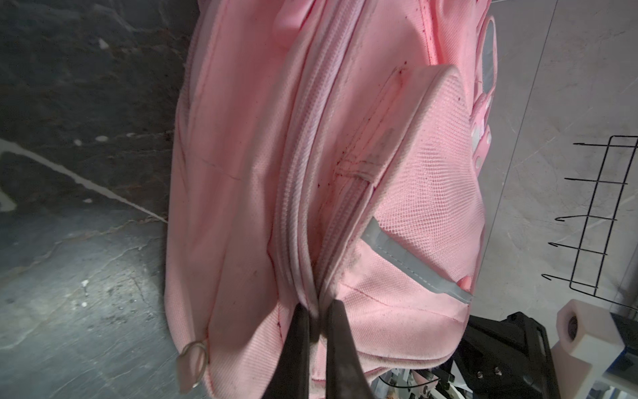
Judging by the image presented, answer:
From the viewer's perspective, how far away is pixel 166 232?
120mm

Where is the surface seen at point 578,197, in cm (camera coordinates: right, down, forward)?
(63.4, -0.5, 54.8)

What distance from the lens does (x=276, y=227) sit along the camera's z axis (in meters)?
0.078

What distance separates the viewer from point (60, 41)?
7.7cm

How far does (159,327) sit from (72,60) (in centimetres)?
12.5

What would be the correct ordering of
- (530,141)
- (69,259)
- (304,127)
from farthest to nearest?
(530,141) > (69,259) > (304,127)

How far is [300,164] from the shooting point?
0.236 feet

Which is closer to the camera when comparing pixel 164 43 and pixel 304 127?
pixel 304 127

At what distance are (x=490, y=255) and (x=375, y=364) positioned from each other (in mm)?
743

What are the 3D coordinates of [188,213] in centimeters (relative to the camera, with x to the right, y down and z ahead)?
(-6.2, 0.6, 10.7)

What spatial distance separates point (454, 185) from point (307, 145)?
0.089 m

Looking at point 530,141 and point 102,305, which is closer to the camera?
point 102,305

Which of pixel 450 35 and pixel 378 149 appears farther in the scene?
pixel 450 35

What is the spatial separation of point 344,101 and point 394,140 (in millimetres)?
22

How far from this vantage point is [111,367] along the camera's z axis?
11.6cm

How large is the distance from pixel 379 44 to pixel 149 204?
0.124 metres

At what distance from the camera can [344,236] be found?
3.14 inches

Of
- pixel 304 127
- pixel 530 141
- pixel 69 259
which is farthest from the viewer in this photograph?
pixel 530 141

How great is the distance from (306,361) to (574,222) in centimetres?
80.7

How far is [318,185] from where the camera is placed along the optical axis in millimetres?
82

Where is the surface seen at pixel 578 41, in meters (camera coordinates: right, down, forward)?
(0.603, -0.342, 0.507)

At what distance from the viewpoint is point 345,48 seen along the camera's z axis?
0.068 m

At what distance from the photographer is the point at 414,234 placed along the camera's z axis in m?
0.113
